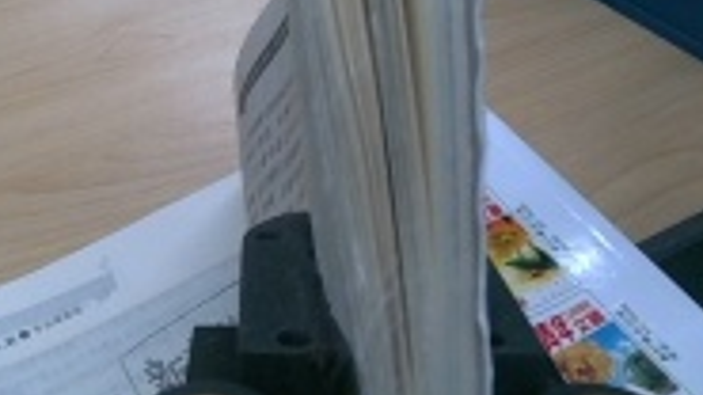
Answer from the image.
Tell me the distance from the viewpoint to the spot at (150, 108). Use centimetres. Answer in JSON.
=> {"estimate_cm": 28.6}
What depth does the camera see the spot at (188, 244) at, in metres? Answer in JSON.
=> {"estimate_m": 0.226}
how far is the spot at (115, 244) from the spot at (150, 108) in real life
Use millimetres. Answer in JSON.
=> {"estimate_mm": 75}
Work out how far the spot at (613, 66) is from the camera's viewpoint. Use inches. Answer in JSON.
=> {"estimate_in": 13.2}
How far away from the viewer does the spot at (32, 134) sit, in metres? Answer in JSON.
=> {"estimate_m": 0.269}
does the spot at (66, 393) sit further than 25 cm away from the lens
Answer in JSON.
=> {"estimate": false}
